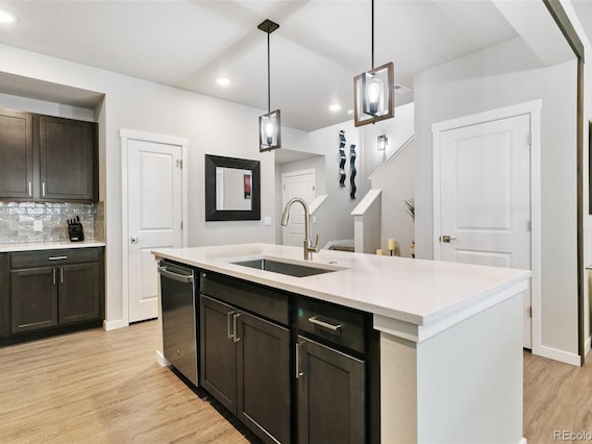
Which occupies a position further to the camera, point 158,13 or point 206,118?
point 206,118

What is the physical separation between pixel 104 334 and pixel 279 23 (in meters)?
3.34

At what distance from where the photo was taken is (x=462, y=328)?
126 centimetres

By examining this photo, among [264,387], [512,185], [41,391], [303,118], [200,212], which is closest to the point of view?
[264,387]

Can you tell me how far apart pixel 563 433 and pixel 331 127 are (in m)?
5.81

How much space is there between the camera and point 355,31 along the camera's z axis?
9.41ft

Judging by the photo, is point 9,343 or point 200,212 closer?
point 9,343

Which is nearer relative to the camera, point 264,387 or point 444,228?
point 264,387

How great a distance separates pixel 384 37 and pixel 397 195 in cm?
287

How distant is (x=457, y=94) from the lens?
132 inches

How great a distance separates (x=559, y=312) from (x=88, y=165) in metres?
4.69

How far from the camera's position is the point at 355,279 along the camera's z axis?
153cm

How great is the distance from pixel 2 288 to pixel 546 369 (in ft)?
15.0

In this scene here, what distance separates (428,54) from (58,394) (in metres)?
4.04

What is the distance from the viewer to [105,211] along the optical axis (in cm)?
358

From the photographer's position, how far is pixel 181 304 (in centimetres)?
236

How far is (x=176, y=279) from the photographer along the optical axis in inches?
94.6

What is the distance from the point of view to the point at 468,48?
3.15 metres

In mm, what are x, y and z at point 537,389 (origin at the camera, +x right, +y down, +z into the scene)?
(1622, 1126, 2373)

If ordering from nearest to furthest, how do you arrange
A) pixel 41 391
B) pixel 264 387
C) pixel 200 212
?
pixel 264 387 → pixel 41 391 → pixel 200 212

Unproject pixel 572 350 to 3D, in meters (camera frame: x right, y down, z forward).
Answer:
(2.16, 1.01, 2.77)

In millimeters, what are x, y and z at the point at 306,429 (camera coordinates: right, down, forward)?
(45, 865, 1443)

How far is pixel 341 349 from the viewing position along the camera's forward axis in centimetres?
130
